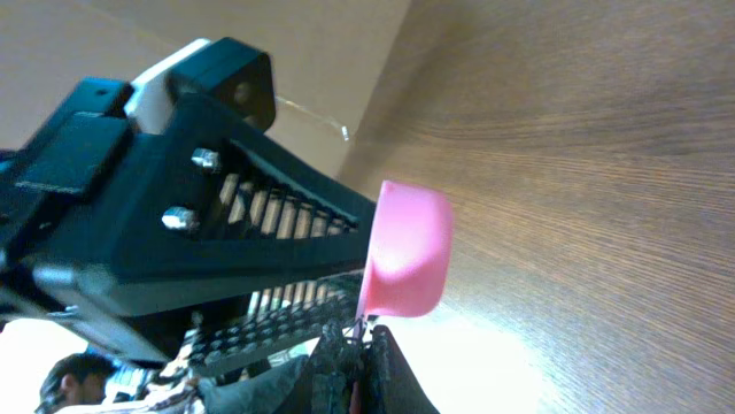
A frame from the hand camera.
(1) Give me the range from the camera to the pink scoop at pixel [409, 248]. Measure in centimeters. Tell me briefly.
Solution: 10.5 centimeters.
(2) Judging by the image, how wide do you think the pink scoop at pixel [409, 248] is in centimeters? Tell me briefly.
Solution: About 2.4 centimeters, judging by the image.
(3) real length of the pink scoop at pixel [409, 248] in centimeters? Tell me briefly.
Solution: Roughly 3.9 centimeters at its longest.
